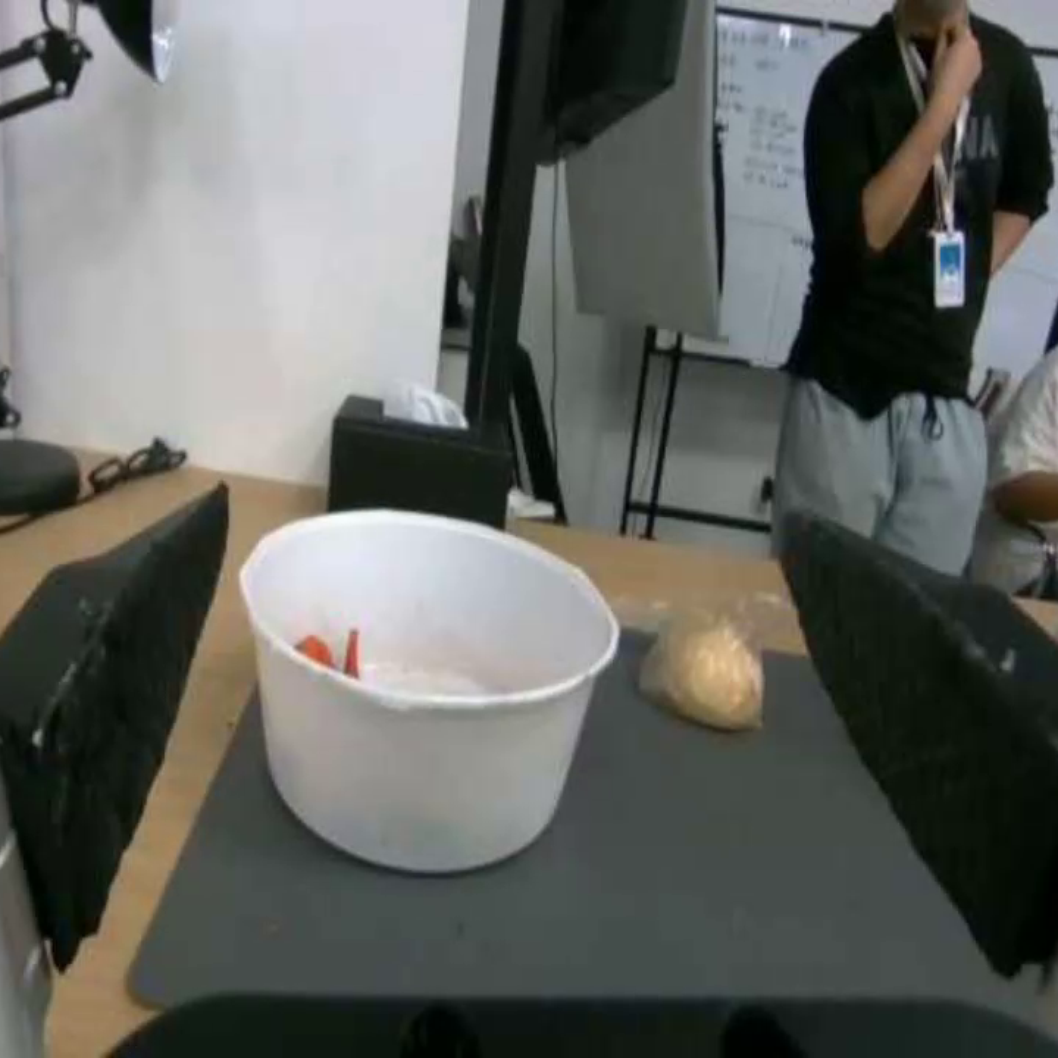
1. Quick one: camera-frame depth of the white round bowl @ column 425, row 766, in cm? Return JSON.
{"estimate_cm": 36.1}
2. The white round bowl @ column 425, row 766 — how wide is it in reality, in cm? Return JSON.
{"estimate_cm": 18.5}
